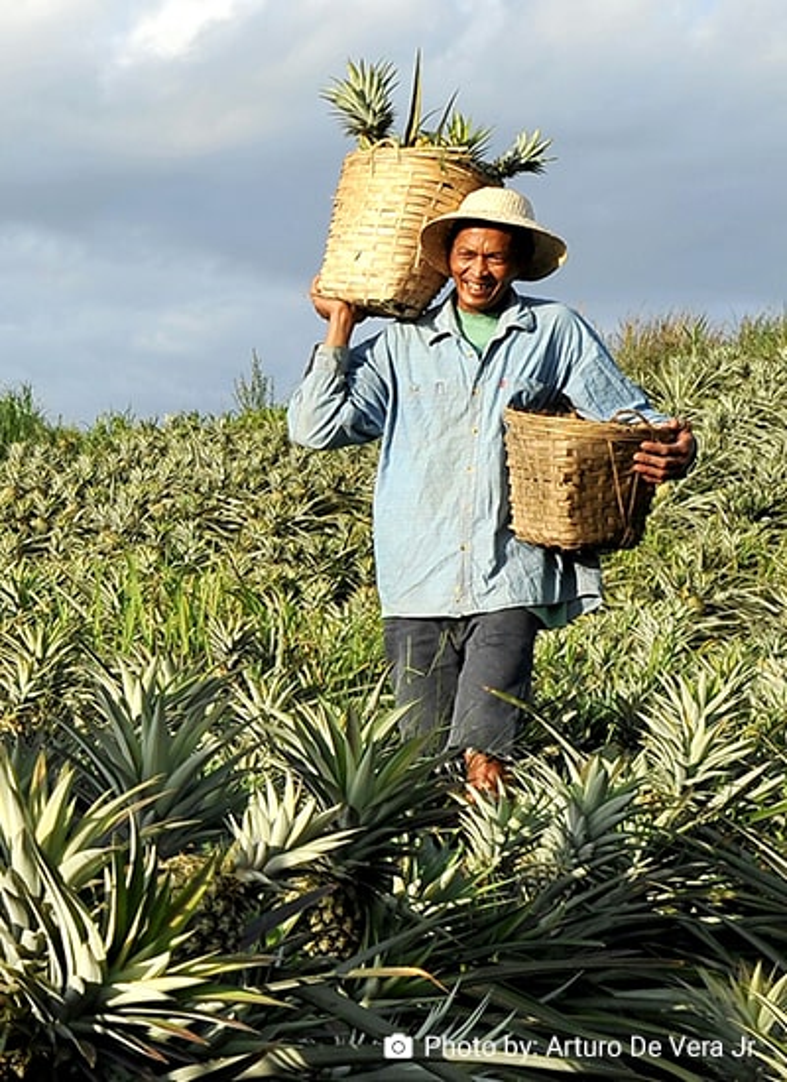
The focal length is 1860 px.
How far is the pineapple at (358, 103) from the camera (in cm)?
626.2
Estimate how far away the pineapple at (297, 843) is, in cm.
331.8
